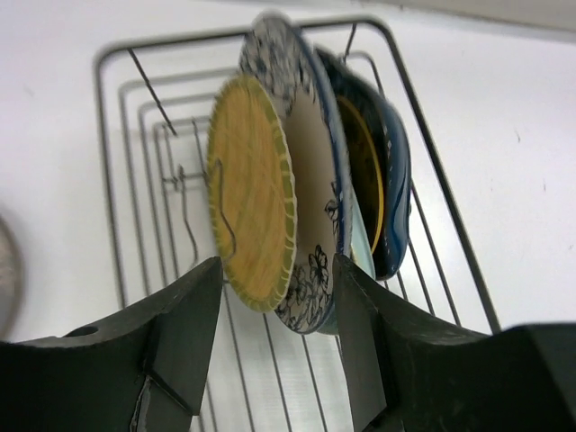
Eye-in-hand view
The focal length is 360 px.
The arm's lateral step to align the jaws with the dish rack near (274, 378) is 0.8 centimetres to the left.
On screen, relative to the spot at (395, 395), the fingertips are higher.
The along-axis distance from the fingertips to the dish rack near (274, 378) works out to 1.6 centimetres.
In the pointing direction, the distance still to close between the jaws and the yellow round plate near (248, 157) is 11.1 centimetres.
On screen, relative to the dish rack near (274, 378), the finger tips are higher.
